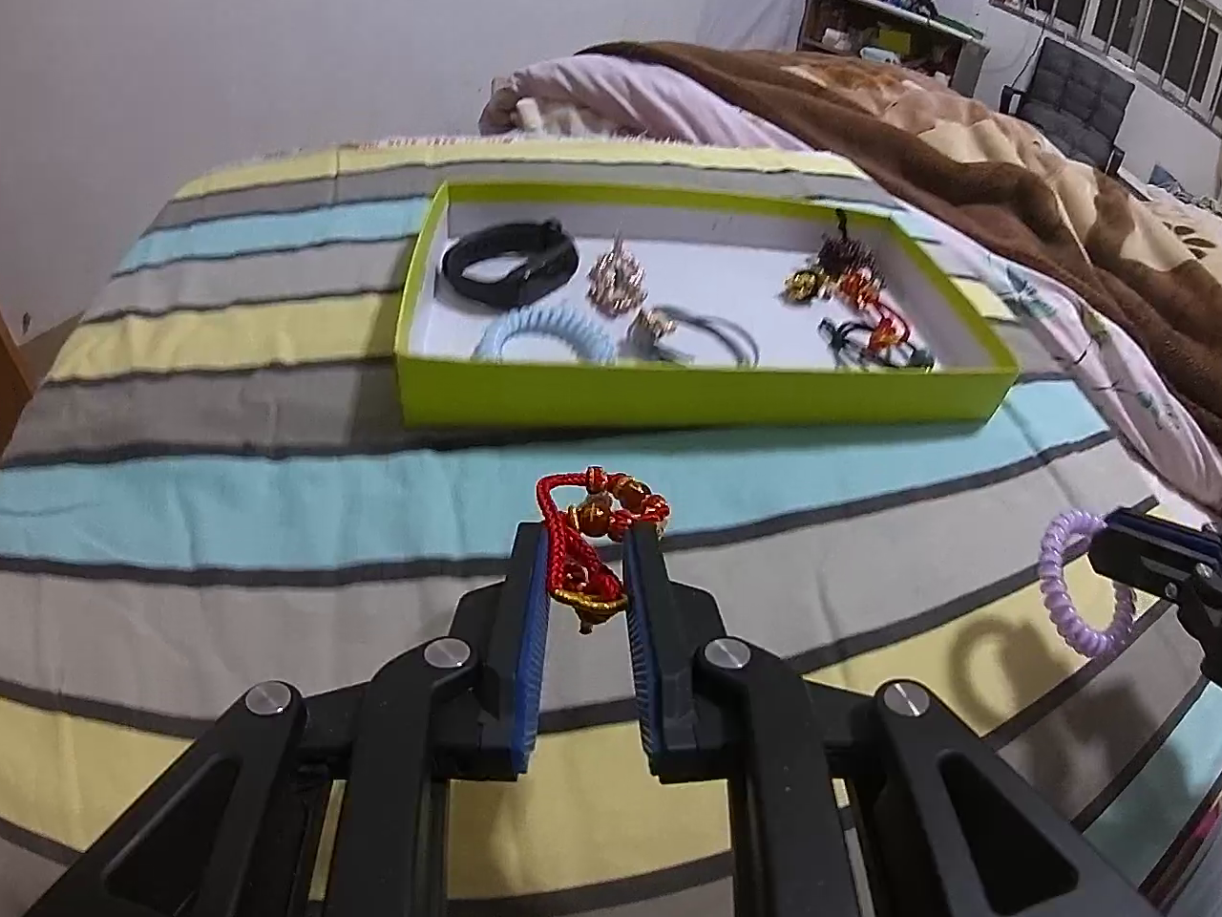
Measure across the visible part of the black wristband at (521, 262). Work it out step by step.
Actual span ≈ 6.2 cm
Edge pixels: (449, 282), (575, 248)
Span in pixels = sqrt((575 - 449)^2 + (282 - 248)^2) = 131 px
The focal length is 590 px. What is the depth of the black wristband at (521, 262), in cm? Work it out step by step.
Depth = focal length * actual span / span in pixels = 590 * 6.2 / 131 = 27.9 cm
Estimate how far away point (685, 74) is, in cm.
66.7
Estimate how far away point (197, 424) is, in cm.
19.9
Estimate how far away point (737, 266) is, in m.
0.322
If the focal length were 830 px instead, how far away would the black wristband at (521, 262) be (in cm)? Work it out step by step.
Depth = focal length * actual span / span in pixels = 830 * 6.2 / 131 = 39.3 cm
